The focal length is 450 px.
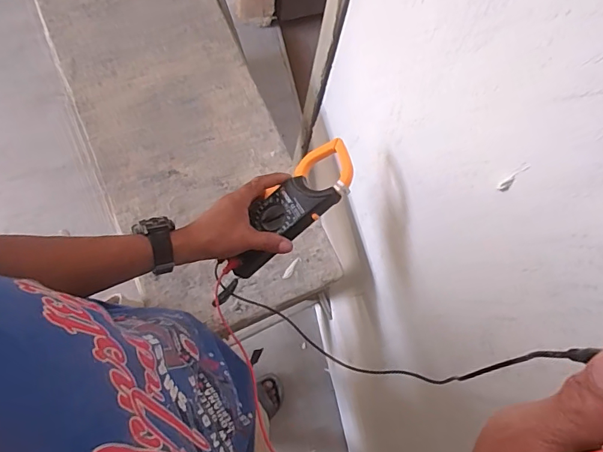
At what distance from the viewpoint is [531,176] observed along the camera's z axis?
0.364 meters

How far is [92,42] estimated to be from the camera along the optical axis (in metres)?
0.895

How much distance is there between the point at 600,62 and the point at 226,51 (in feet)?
2.543

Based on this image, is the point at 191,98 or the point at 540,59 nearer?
the point at 540,59

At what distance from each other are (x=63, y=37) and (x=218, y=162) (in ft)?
1.388

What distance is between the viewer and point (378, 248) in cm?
77.3

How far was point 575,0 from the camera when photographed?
28.4cm

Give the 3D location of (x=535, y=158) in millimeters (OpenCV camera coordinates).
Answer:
(183, -53, 354)

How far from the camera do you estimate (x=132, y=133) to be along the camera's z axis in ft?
2.798

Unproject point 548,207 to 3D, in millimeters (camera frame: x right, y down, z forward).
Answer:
(191, -14, 354)

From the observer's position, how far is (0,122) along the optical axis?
1.658m

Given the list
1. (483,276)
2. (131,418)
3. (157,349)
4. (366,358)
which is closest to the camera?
(131,418)

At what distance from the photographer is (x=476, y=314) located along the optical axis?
48.6cm

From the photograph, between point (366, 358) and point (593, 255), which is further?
point (366, 358)

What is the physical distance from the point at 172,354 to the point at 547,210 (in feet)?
1.125

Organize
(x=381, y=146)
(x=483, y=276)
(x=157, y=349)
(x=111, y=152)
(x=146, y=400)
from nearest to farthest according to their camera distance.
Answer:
(x=146, y=400) → (x=157, y=349) → (x=483, y=276) → (x=381, y=146) → (x=111, y=152)

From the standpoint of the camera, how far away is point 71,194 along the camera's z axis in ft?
5.415

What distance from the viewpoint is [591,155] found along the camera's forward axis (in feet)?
0.982

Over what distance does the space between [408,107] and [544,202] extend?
23.6 centimetres

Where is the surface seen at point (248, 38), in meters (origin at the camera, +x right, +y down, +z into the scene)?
(-0.230, -0.812, 1.908)

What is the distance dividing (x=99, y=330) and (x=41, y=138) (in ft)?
5.399

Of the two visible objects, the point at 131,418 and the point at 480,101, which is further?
the point at 480,101

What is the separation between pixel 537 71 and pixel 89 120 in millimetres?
780
